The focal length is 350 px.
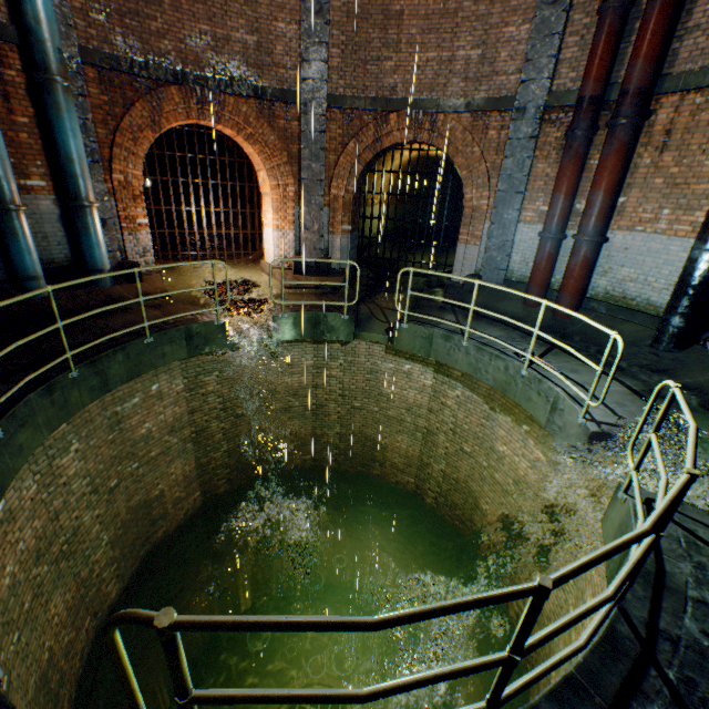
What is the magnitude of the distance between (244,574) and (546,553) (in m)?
9.37

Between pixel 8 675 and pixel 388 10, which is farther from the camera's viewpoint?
pixel 388 10

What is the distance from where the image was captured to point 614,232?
777 centimetres

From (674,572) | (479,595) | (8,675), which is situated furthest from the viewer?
(8,675)

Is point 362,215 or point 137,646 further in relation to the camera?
point 362,215

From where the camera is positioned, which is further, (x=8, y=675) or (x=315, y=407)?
(x=315, y=407)

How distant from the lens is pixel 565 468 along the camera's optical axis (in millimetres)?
5703

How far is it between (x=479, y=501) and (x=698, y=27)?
984 cm

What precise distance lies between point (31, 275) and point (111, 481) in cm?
438

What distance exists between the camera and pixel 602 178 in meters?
7.18

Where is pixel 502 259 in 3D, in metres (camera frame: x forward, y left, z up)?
(9.55, -3.99, 2.55)

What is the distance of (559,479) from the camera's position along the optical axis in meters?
5.83

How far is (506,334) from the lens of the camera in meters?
7.79

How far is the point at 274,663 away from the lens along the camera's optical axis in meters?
11.3

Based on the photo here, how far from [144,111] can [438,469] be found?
11034 mm

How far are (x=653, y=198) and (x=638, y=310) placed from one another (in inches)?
88.0

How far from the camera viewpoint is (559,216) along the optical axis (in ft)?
26.5

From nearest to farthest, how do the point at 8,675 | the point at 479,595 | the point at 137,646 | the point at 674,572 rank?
the point at 479,595
the point at 674,572
the point at 8,675
the point at 137,646

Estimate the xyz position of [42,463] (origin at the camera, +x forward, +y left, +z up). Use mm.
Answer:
(5145, 4526, -1584)

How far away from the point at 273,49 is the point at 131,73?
341 centimetres

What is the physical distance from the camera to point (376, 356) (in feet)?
29.7

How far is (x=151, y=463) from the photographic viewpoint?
7.51 meters

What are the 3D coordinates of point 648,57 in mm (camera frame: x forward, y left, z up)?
(6324, -5247, 5306)
